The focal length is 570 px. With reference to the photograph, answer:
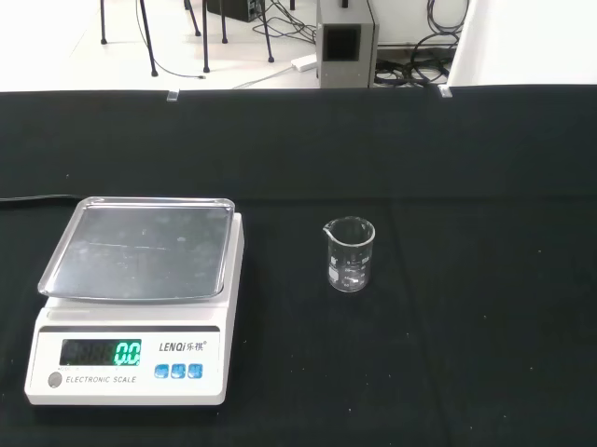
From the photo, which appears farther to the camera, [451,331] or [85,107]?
[85,107]

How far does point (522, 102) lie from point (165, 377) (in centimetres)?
81.3

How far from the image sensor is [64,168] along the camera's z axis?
2.810 ft

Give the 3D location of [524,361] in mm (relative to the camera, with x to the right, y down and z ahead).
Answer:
(236, 145, 606)

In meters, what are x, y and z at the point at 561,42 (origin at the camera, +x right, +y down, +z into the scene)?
(0.564, -0.397, 1.249)

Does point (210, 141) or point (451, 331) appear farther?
point (210, 141)

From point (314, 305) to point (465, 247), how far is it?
0.224 metres

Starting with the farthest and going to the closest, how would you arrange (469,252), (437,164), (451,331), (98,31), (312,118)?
(98,31)
(312,118)
(437,164)
(469,252)
(451,331)

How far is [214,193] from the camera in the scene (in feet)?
2.684

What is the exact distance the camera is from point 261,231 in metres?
0.756

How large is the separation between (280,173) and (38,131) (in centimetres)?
40.7

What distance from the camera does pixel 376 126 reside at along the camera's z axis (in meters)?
0.969

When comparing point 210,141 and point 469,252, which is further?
point 210,141

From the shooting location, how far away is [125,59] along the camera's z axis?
271.1cm

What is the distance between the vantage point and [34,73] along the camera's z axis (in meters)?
2.580

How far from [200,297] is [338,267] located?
0.168 m

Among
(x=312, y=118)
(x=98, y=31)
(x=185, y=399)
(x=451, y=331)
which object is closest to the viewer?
(x=185, y=399)

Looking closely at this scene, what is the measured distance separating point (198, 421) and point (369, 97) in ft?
2.272

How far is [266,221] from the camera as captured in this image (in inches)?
30.45

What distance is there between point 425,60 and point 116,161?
210.6cm

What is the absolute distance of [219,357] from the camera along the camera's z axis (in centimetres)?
55.4

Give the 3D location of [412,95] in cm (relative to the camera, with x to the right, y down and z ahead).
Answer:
(20.6, -23.9, 105.7)

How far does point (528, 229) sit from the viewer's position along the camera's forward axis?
771 millimetres
